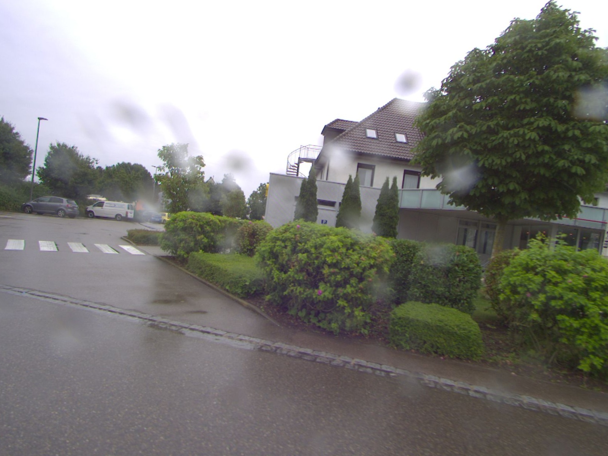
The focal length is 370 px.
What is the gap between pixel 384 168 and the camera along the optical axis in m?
25.4

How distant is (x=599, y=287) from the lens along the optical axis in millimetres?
5066

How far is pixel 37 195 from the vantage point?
3398cm

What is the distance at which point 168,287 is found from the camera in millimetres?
7642

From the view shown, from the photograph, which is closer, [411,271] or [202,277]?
[411,271]

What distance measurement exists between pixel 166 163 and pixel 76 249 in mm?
6104

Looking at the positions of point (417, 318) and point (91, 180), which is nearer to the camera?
point (417, 318)

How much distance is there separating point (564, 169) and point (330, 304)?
645 cm

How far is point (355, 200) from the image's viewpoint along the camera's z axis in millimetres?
17542

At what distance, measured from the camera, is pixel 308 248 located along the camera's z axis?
6301mm

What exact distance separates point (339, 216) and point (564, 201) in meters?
9.47

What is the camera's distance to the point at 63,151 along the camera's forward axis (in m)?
37.1

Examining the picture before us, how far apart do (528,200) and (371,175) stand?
651 inches

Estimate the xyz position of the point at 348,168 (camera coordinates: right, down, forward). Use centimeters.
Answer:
(296, -380, 2525)

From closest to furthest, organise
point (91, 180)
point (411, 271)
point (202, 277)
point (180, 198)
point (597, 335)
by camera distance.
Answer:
1. point (597, 335)
2. point (411, 271)
3. point (202, 277)
4. point (180, 198)
5. point (91, 180)

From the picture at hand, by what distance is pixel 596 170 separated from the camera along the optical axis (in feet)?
27.7

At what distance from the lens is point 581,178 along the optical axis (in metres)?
8.61

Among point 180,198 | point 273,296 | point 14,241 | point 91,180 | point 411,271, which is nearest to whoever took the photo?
point 273,296

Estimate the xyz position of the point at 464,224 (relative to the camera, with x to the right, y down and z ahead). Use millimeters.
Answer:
(8922, -198, 21104)

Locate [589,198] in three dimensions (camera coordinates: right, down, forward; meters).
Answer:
(6.95, -0.69, 9.27)

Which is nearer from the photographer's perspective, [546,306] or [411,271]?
[546,306]

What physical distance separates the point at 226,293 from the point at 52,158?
3848 centimetres

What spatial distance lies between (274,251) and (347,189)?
11471 mm
